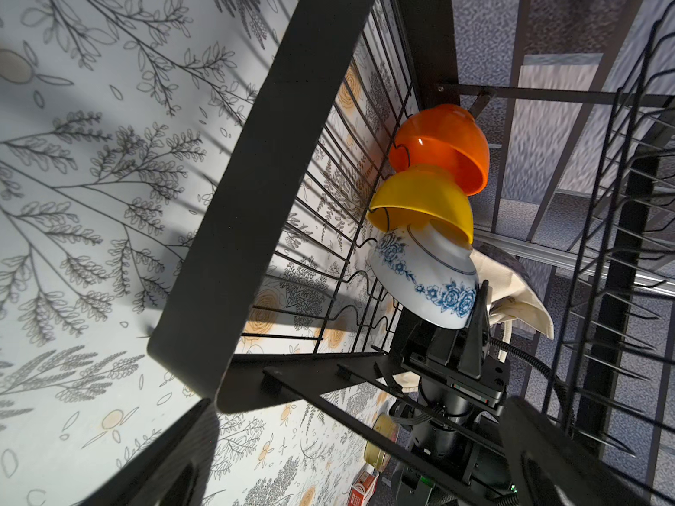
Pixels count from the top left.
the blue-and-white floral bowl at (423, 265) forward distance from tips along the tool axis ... 14.0 cm
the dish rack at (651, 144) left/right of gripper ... Right
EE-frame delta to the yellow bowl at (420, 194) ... 5.6 cm right, 0.7 cm up and 18.8 cm forward
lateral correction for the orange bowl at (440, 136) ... Right
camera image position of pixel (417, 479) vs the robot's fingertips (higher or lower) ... Lower
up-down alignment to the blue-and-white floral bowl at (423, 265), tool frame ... 3.2 cm down
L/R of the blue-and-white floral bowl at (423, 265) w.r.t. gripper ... Right
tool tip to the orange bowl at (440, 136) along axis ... 21.5 cm
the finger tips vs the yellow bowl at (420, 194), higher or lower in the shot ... Lower
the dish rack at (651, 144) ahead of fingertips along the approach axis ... 19.7 cm
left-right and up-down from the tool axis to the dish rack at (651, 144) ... 25.3 cm right and 4.7 cm up
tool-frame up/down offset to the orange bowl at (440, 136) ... 5.0 cm up
